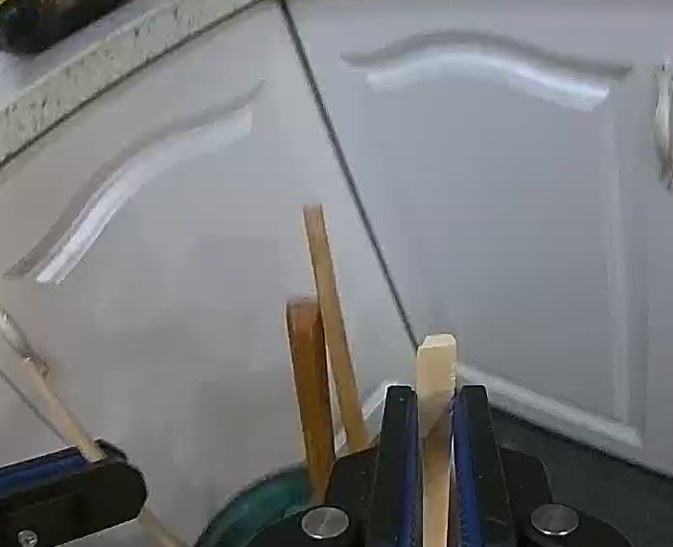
Query: Range to the spot at 266,450 in centimetres?
Result: 77 cm
Query: Which one is deeper in the image, the spot at 573,22 or the spot at 34,542?
Result: the spot at 573,22
Query: Which of these two is further from the camera: the spot at 318,520, the spot at 286,60?
Result: the spot at 286,60
Query: What's the camera's distance to the spot at 379,90 in centimetres?
Result: 60 cm
Query: How much distance separates the camera from the spot at 146,390 in centimetres?
Result: 62 cm
